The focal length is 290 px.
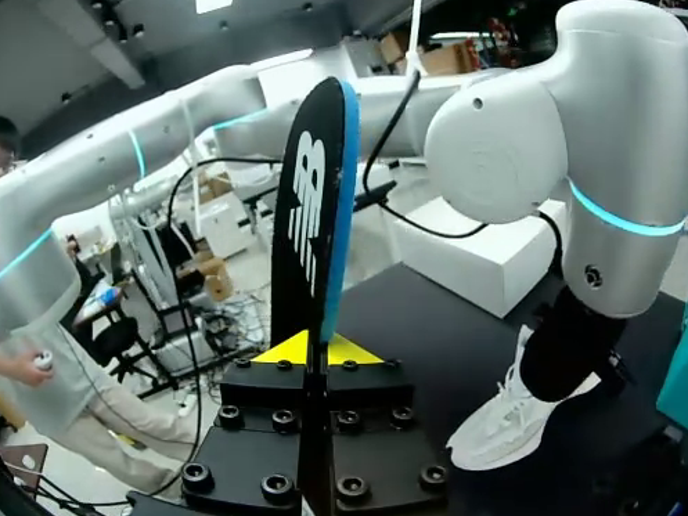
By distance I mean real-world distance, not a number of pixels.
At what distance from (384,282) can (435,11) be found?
16.560ft

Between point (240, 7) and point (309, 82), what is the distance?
5.946 ft

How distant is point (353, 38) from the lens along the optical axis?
4.209 m

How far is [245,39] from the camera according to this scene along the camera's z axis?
364.8cm

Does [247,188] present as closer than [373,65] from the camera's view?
Yes

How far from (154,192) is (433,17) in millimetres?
5029

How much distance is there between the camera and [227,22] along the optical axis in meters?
3.173

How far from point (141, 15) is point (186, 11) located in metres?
0.662

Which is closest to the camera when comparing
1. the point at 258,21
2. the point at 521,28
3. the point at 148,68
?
the point at 521,28

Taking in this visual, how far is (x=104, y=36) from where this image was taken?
147.0 cm

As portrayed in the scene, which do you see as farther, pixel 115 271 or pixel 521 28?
pixel 521 28

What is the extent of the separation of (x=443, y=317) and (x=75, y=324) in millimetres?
2009

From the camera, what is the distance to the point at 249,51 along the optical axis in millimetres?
3774

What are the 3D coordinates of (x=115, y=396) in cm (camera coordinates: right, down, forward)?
(-75.7, 50.6, 69.4)

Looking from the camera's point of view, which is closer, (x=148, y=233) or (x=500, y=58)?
(x=148, y=233)

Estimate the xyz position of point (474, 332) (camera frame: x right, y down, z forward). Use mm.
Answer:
(268, 158, 550)

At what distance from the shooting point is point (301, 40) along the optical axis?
13.074 ft

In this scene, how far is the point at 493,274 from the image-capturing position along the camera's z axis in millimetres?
518

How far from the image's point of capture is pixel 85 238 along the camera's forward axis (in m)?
3.780

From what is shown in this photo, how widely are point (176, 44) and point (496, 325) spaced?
16.925 feet

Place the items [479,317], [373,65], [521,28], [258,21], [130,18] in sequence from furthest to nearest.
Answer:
[373,65] > [258,21] > [521,28] > [130,18] > [479,317]

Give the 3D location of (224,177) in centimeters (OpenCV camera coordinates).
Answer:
(-173.9, -116.0, 393.1)

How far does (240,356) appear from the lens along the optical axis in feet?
5.897
